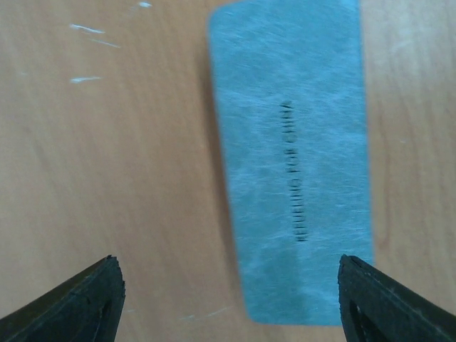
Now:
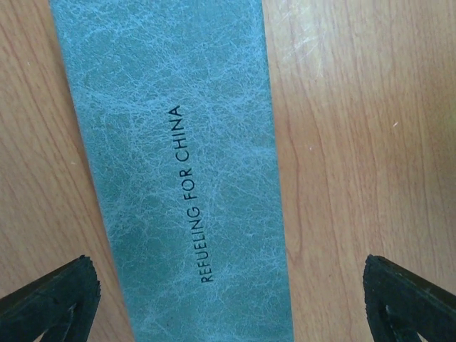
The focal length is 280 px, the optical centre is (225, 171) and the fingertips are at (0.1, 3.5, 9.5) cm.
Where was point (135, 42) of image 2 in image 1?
[261, 55]
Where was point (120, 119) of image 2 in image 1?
[246, 110]
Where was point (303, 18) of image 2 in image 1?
[400, 25]
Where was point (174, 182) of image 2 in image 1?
[281, 158]
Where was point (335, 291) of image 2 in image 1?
[424, 282]
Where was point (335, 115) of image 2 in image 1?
[430, 111]
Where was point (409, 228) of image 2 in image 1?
out of view
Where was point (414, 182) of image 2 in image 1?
out of view
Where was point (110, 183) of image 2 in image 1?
[234, 156]
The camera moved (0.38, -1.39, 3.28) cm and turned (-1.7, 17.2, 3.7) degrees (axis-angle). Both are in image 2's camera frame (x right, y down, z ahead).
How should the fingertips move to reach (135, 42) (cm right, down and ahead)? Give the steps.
Match in image 1: (261, 55)
Lens distortion: small
With the camera's turn undone = (261, 55) rotated by (1.7, -17.2, -3.7) degrees = (168, 44)
Disparity in x = 168 - 135 = 33 px
Pixels from centre = 168 - 225 = -57 px
Depth = (focal length * move right - pixels from centre * move ahead) / disparity = (280 * 0.38 - (-57) * 3.28) / 33 = (106.4 - (-186.96)) / 33 = 293.36 / 33 = 8.9 cm
Right of the camera = (x - centre x) * depth / focal length = (135 - 225) * 8.9 / 280 = -2.9 cm
Down from the camera = (y - centre y) * depth / focal length = (42 - 171) * 8.9 / 280 = -4.1 cm
Offset = (right, down, depth) - fingertips = (-2.9, -4.1, 8.9) - (0.1, 3.5, 9.5) = (-3.0, -7.6, -0.6) cm
Would closing now pinch that exact spot? no
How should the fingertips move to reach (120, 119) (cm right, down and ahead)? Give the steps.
Match in image 1: (246, 110)
Lens distortion: small
With the camera's turn undone = (246, 110) rotated by (1.7, -17.2, -3.7) degrees = (156, 101)
Disparity in x = 156 - 120 = 36 px
Pixels from centre = 156 - 225 = -69 px
Depth = (focal length * move right - pixels from centre * move ahead) / disparity = (280 * 0.38 - (-69) * 3.28) / 36 = (106.4 - (-226.32)) / 36 = 332.72 / 36 = 9.2 cm
Right of the camera = (x - centre x) * depth / focal length = (120 - 225) * 9.2 / 280 = -3.4 cm
Down from the camera = (y - centre y) * depth / focal length = (119 - 171) * 9.2 / 280 = -1.7 cm
Offset = (right, down, depth) - fingertips = (-3.4, -1.7, 9.2) - (0.1, 3.5, 9.5) = (-3.5, -5.2, -0.3) cm
Would closing now pinch that exact spot? no
